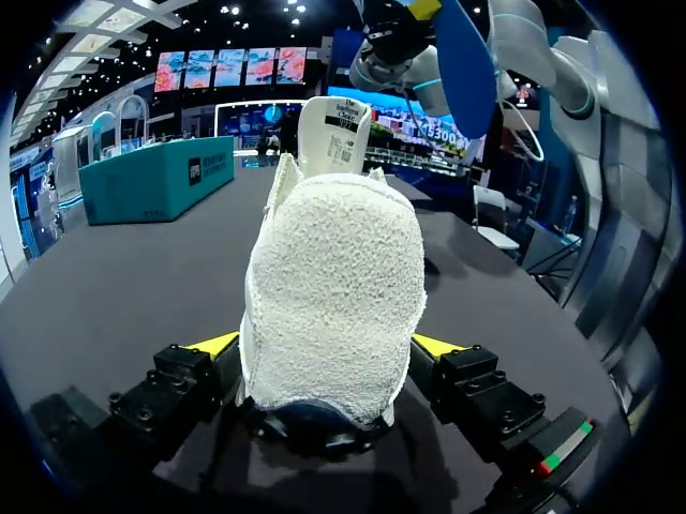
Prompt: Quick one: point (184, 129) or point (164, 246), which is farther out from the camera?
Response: Point (184, 129).

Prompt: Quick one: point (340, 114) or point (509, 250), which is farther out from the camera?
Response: Point (509, 250).

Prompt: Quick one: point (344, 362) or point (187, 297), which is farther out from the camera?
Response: Point (187, 297).

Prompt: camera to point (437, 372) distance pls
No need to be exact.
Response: 7 cm.

